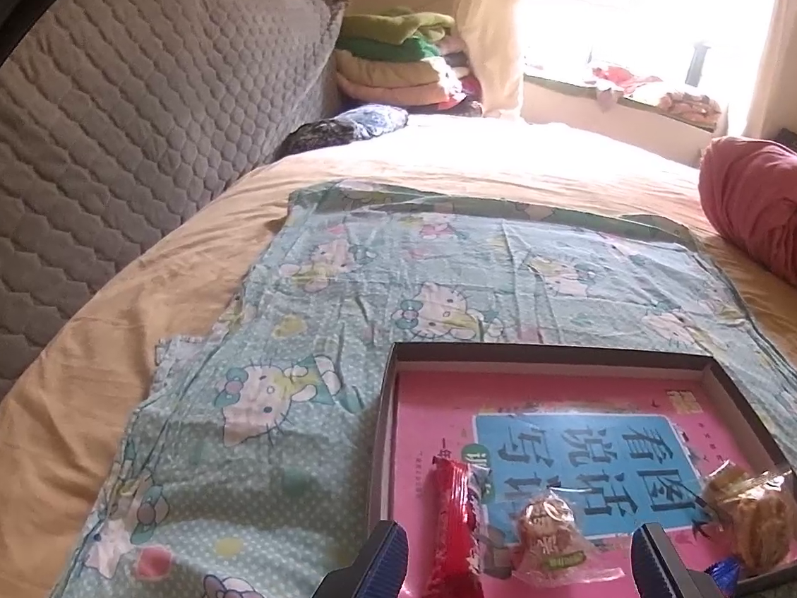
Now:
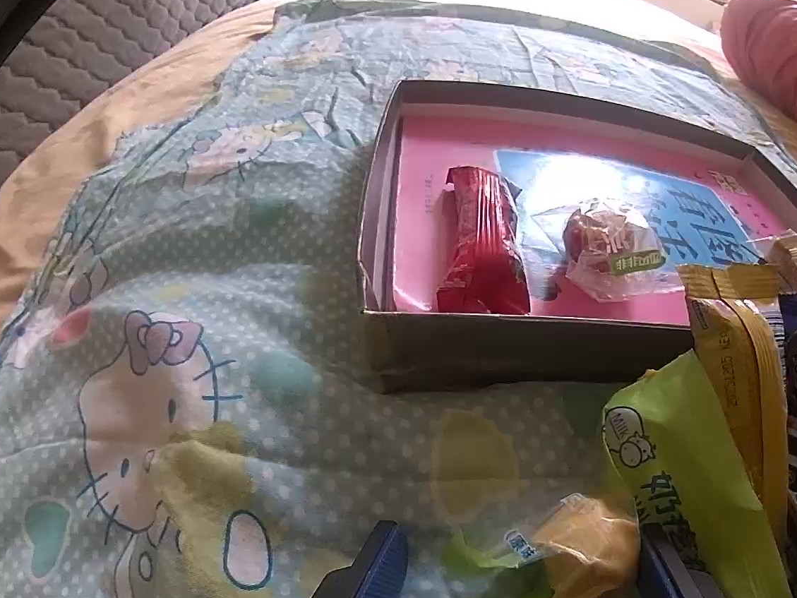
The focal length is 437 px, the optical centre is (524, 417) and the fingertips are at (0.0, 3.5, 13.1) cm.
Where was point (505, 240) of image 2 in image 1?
[469, 548]
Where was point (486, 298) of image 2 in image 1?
[456, 597]
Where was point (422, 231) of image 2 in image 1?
[413, 516]
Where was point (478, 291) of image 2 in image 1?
[450, 595]
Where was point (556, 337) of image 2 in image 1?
out of view
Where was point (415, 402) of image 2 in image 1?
out of view
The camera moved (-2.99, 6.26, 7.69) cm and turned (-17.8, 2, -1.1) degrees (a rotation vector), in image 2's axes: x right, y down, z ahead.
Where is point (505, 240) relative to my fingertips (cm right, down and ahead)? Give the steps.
Match in image 1: (469, 548)
Lens distortion: too large to triangulate
Depth: about 14.2 cm
Right of the camera: about -0.7 cm
Down from the camera: about -6.1 cm
Offset = (right, down, depth) - fingertips = (-0.7, -6.1, 14.2) - (0.0, 3.5, 13.1) = (-0.7, -9.6, 1.1) cm
Would the fingertips close on that exact spot? no
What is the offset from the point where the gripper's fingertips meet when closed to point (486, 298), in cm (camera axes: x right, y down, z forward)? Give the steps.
Match in image 1: (456, 597)
Lens distortion: too large to triangulate
Depth: about 14.0 cm
Right of the camera = (x - centre x) * depth / focal length = (486 - 524) * 14.0 / 437 = -1.2 cm
Down from the camera = (y - centre y) * depth / focal length = (298 - 417) * 14.0 / 437 = -3.8 cm
Offset = (right, down, depth) - fingertips = (-1.2, -3.8, 14.0) - (0.0, 3.5, 13.1) = (-1.2, -7.3, 0.9) cm
Would the fingertips close on that exact spot? no
